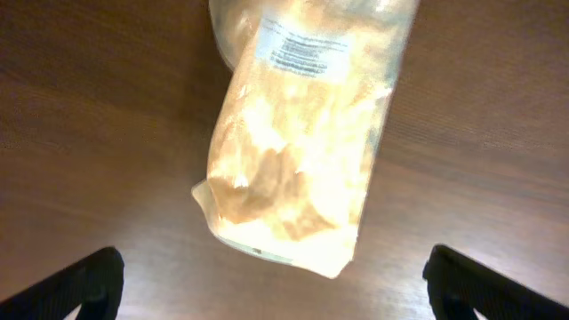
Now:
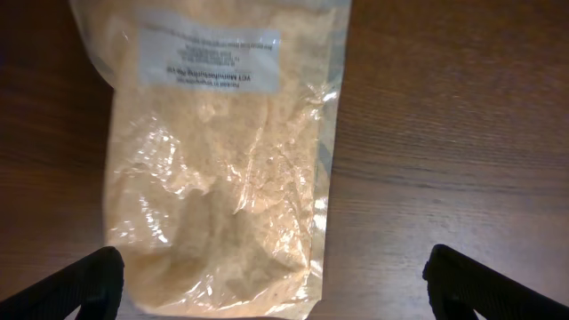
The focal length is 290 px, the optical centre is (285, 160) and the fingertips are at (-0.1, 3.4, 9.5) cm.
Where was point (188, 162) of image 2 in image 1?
[272, 125]
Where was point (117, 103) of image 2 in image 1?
[235, 75]
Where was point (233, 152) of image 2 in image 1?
[304, 124]
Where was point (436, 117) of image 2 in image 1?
[470, 122]
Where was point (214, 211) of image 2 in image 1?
[283, 167]
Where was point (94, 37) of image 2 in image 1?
[226, 27]
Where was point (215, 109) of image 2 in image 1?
[296, 90]
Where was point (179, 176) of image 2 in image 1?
[264, 134]
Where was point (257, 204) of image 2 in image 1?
[315, 167]
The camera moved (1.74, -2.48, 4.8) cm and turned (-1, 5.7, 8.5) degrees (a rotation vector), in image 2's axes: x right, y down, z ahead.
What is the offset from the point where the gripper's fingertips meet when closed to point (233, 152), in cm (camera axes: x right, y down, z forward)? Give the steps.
In image 1: (304, 124)
Lens distortion: small
Corrected for the turn = (304, 124) rotated by (1, -5.7, -8.5) degrees = (269, 119)
Disparity in x = 269 - 233 = 36 px
Pixels from centre = 269 - 285 = -16 px
Depth = (focal length * move right - pixels from centre * move ahead) / disparity = (290 * 1.74 - (-16) * 4.8) / 36 = (504.6 - (-76.8)) / 36 = 581.4 / 36 = 16.1 cm
Right of the camera = (x - centre x) * depth / focal length = (233 - 285) * 16.1 / 290 = -2.9 cm
Down from the camera = (y - centre y) * depth / focal length = (152 - 160) * 16.1 / 290 = -0.4 cm
Offset = (right, down, depth) - fingertips = (-2.9, -0.4, 16.1) - (-0.1, 3.4, 9.5) = (-2.8, -3.8, 6.6) cm
Would the fingertips close on that exact spot? no
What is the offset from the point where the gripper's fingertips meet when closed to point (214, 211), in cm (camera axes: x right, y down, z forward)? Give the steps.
In image 1: (283, 167)
Lens distortion: small
Corrected for the turn = (283, 167) rotated by (1, -5.7, -8.5) degrees = (255, 164)
Disparity in y = 164 - 211 = -47 px
Pixels from centre = 164 - 160 = 4 px
Depth = (focal length * move down - pixels from centre * move ahead) / disparity = (290 * (-2.48) - 4 * 4.8) / (-47) = (-719.2 - 19.2) / (-47) = -738.4 / (-47) = 15.7 cm
Right of the camera = (x - centre x) * depth / focal length = (214 - 285) * 15.7 / 290 = -3.8 cm
Down from the camera = (y - centre y) * depth / focal length = (211 - 160) * 15.7 / 290 = 2.8 cm
Offset = (right, down, depth) - fingertips = (-3.8, 2.8, 15.7) - (-0.1, 3.4, 9.5) = (-3.7, -0.6, 6.2) cm
Would the fingertips close on that exact spot? no
